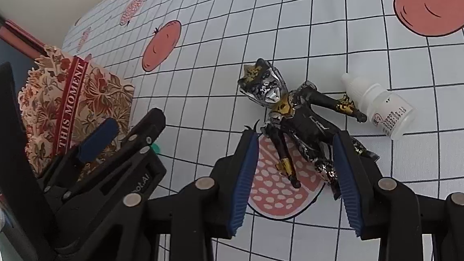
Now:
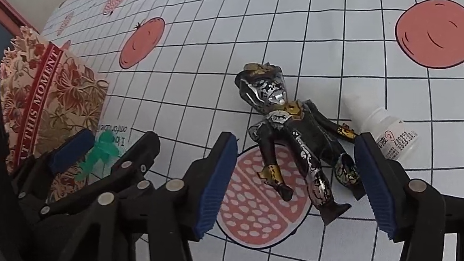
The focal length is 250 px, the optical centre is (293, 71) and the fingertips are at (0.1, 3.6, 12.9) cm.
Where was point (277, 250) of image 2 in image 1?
[300, 219]
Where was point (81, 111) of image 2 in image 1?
[111, 115]
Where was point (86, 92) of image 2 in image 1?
[114, 97]
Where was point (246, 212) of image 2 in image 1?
[270, 186]
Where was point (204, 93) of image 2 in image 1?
[224, 83]
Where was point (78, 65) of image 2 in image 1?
[104, 74]
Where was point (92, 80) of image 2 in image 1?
[118, 86]
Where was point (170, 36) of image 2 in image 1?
[187, 36]
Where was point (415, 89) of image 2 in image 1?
[416, 57]
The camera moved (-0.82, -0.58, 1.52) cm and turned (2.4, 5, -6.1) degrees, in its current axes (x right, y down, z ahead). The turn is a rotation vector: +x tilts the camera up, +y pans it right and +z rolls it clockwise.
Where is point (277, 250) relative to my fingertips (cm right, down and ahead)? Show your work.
Match in image 1: (300, 219)
Lens distortion: too large to triangulate
Depth ≈ 11.7 cm
Right of the camera ≈ -0.9 cm
Down from the camera ≈ 10.3 cm
From the fingertips = (right, down, depth) − fingertips = (-0.9, 10.3, 11.7) − (0.1, 3.6, 12.9) = (-1.0, 6.7, -1.2) cm
Between the fingers? no
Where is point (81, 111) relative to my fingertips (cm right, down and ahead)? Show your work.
Match in image 1: (111, 115)
Lens distortion: too large to triangulate
Depth ≈ 18.0 cm
Right of the camera ≈ -21.1 cm
Down from the camera ≈ 4.0 cm
From the fingertips = (right, down, depth) − fingertips = (-21.1, 4.0, 18.0) − (0.1, 3.6, 12.9) = (-21.2, 0.4, 5.1) cm
Between the fingers? no
